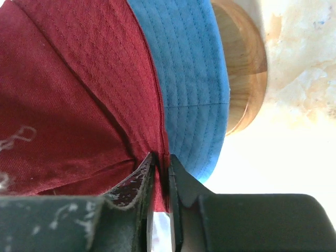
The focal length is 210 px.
How far is the fingertip position from the blue hat seen at x=189, y=69?
around 6.3 centimeters
Is the red hat seen at x=69, y=94 left or right of the robot hand?
left
Would the gripper still be short of the red hat seen at x=69, y=94 after advancing 5.2 centimeters in the direction it points? (Y/N)
N
